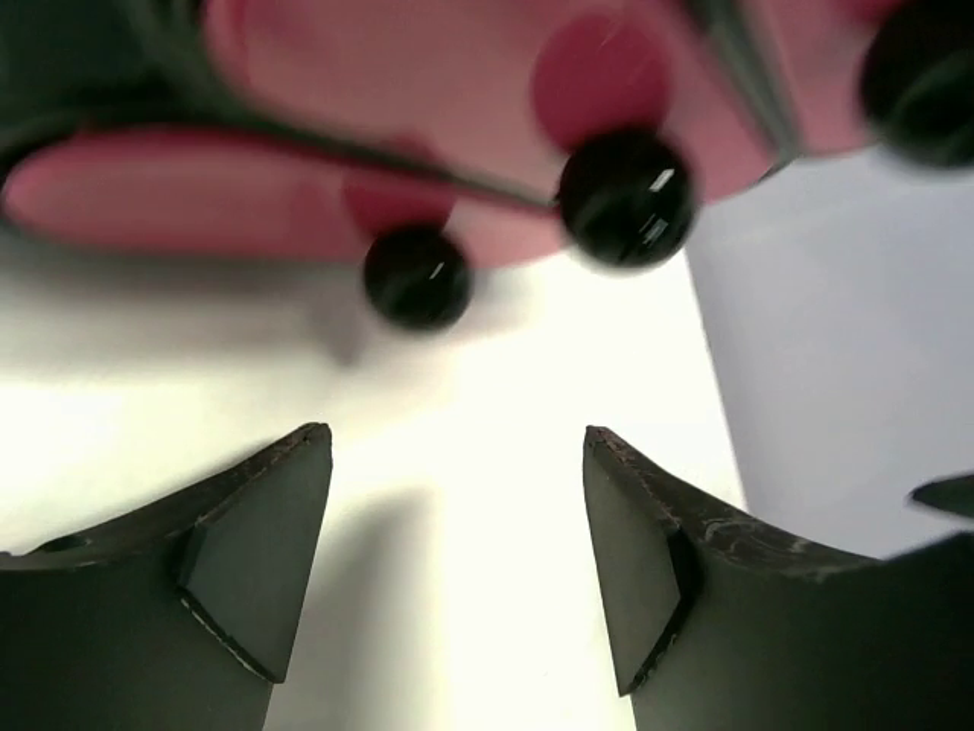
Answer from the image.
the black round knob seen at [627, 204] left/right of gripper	Right.
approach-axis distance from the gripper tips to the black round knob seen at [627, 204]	0.019 m.
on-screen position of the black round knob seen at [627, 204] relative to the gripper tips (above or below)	Above.
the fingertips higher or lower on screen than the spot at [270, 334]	Lower.
